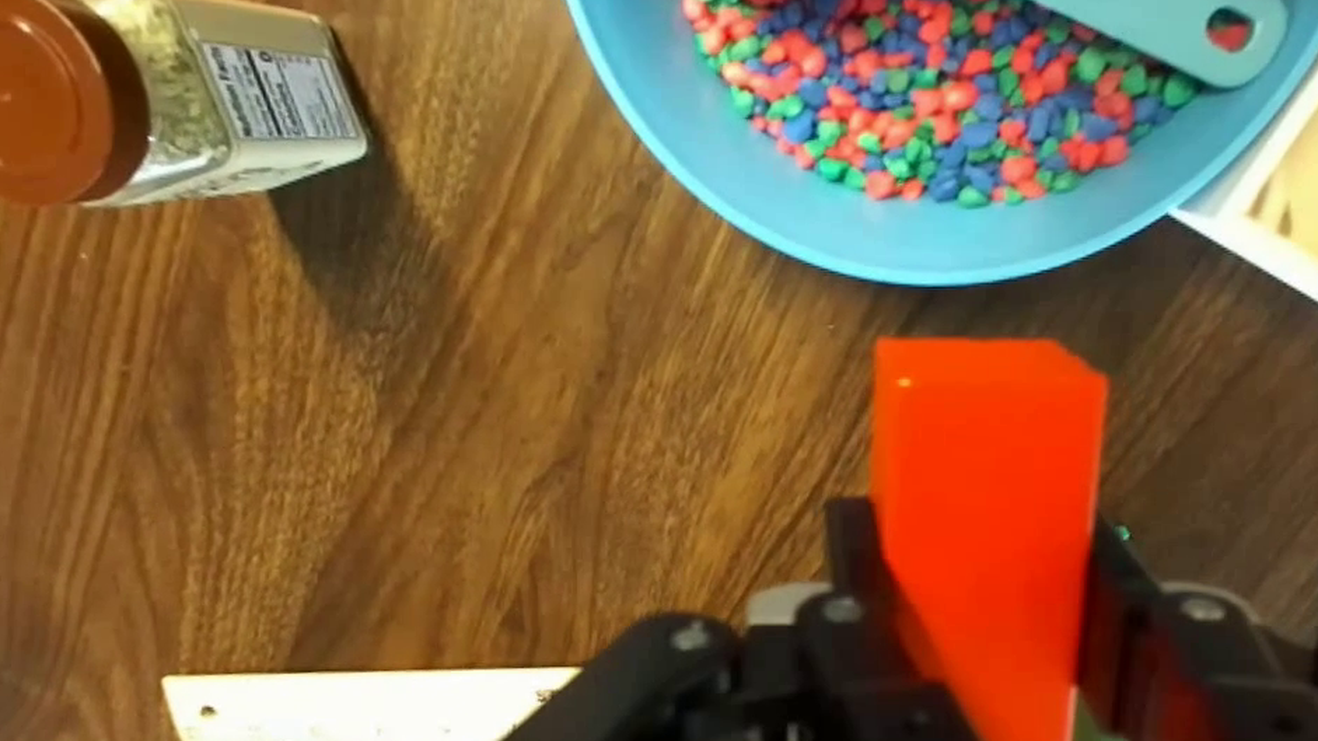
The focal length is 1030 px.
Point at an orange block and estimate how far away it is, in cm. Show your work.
Pixel: (992, 406)
Edge pixels: (883, 546), (1087, 555)
Apparent size = sqrt((1087 - 883)^2 + (555 - 546)^2) = 204 px
Actual size: about 3.0 cm
Distance from the camera = focal length * actual size / apparent size = 1030 * 3.0 / 204 = 15.1 cm
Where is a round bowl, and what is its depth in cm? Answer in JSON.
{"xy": [916, 243], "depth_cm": 25.1}
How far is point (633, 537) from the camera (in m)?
0.35
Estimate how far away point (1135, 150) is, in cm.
24.7
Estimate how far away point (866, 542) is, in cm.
15.0
